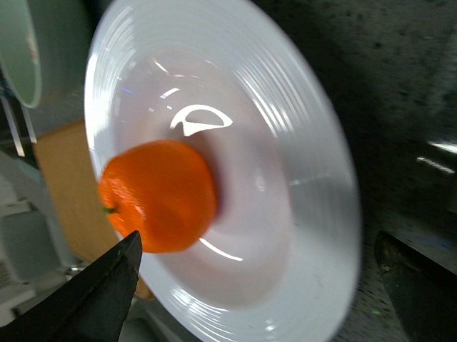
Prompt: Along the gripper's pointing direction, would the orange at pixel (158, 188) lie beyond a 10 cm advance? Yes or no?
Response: no

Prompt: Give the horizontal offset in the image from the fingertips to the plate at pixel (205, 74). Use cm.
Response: 2.1 cm to the left

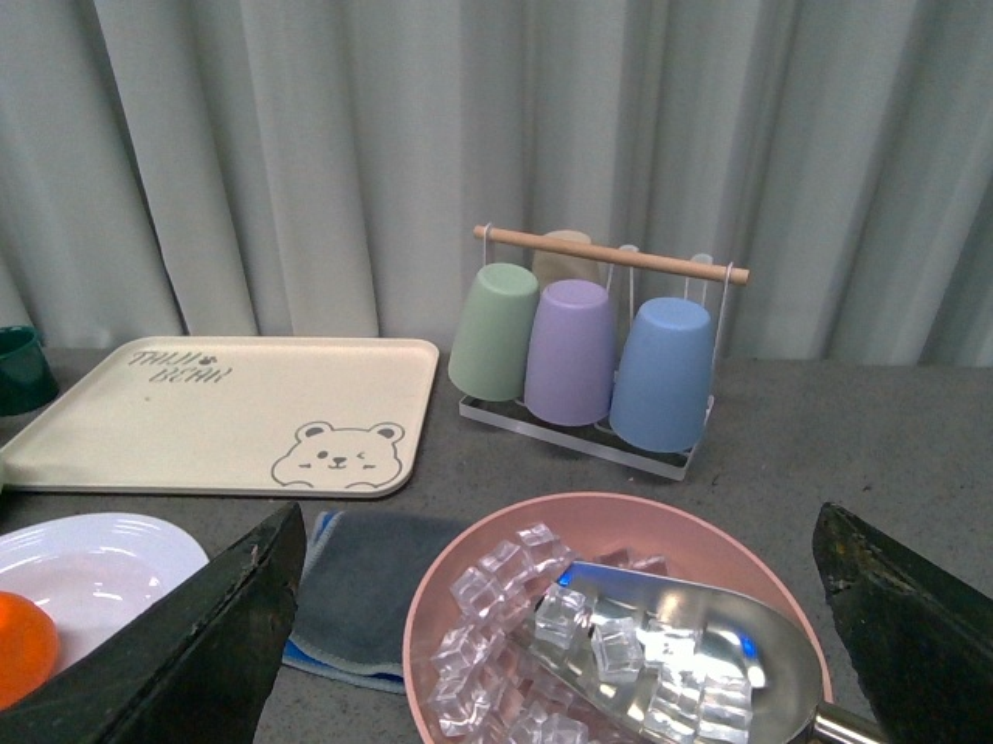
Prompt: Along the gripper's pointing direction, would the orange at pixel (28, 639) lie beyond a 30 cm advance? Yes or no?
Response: no

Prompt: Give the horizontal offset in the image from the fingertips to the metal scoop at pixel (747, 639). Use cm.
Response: 11.3 cm to the right

